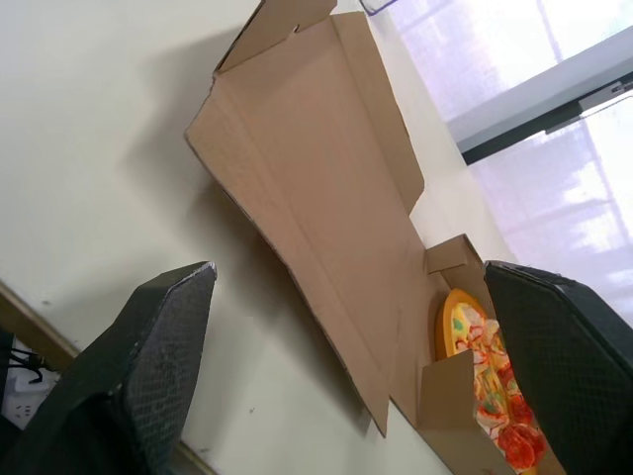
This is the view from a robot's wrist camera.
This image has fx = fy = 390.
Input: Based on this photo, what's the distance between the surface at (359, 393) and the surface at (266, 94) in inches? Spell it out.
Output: five inches
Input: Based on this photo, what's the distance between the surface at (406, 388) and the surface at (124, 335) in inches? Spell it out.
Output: seven inches
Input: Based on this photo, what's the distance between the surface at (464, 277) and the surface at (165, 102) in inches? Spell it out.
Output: eleven inches
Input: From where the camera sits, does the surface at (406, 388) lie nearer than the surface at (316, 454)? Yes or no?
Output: no
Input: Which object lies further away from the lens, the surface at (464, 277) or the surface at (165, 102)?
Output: the surface at (464, 277)
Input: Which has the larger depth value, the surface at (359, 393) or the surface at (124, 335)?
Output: the surface at (359, 393)
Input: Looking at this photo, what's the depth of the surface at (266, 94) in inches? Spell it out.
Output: seven inches
